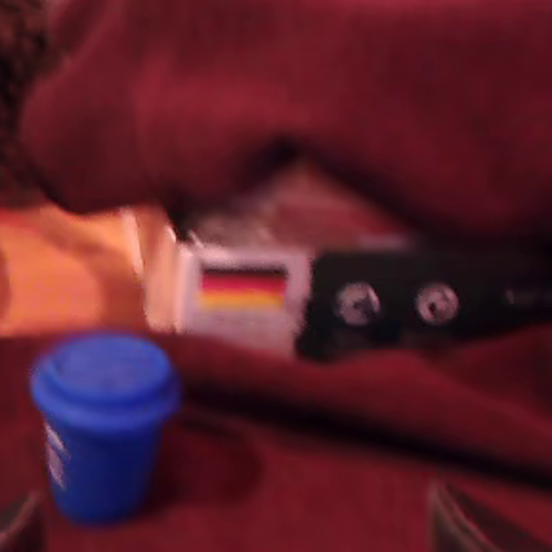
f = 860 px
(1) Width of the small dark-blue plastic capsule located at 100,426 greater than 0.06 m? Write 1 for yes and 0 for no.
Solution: 0
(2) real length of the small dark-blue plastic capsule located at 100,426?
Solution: close to 0.046 m
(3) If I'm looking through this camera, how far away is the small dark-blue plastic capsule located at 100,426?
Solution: Somewhere near 0.195 m.
